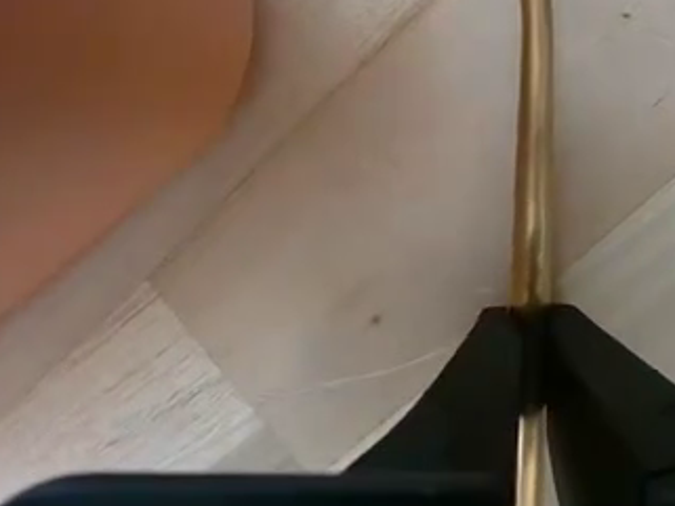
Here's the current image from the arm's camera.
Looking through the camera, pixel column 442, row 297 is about four inches away.
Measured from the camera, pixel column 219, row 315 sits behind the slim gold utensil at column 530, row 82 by one inch.
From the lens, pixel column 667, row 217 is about four inches away.
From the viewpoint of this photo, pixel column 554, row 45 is four inches away.
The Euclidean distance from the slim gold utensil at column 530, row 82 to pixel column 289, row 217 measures two inches.
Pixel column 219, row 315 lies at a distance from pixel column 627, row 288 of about three inches.
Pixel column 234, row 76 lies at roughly four inches from the camera.
